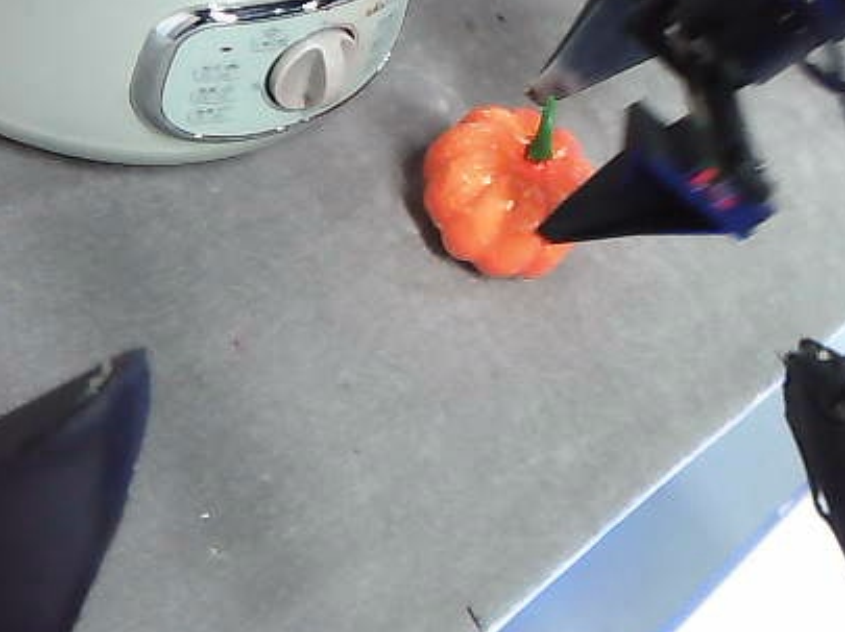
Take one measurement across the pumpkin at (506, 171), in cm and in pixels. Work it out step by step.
Actual span: about 8.4 cm
Edges: (478, 269), (525, 107)
Span in the image = sqrt((525 - 478)^2 + (269 - 107)^2) = 169 px
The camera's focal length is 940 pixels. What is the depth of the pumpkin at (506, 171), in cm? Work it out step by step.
Distance = focal length * actual span / span in the image = 940 * 8.4 / 169 = 46.7 cm
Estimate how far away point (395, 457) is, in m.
0.387
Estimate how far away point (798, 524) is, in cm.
43.3
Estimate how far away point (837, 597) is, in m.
0.418
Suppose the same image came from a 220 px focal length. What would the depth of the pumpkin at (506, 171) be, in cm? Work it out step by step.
Distance = focal length * actual span / span in the image = 220 * 8.4 / 169 = 10.9 cm
